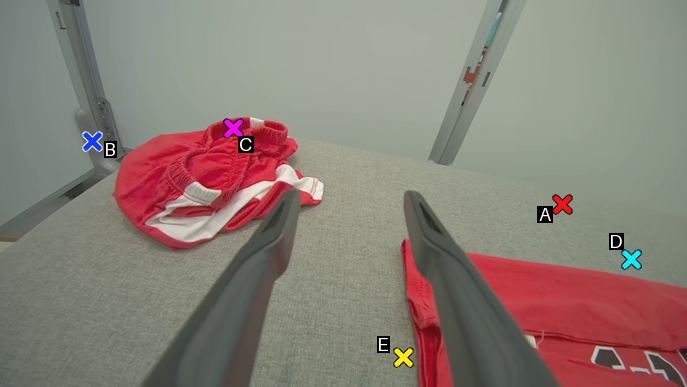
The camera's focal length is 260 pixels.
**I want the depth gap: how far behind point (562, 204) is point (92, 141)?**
Close to 26.3 cm.

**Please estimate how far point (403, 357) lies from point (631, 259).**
33.4 cm or so.

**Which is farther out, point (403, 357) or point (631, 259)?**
Point (631, 259), it's more distant.

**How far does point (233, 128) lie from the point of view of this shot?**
Somewhere near 31.8 cm.

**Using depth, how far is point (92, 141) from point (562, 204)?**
Around 104.1 cm, point to point.

